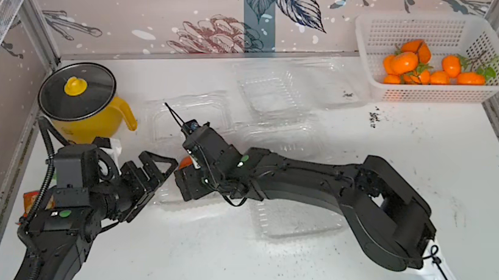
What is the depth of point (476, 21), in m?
1.18
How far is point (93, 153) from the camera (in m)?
0.68
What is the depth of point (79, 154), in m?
0.65
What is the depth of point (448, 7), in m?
1.17
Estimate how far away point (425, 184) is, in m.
0.98
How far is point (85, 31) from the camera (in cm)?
122.0
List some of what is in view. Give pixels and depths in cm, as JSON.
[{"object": "reddish orange right container", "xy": [420, 47], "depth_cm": 114.3}]
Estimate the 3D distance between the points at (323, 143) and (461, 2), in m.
0.54
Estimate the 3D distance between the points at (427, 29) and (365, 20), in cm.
18.1
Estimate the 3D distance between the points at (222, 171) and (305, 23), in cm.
59.5
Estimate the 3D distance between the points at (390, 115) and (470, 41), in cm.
33.2
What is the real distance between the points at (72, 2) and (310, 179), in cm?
82.7
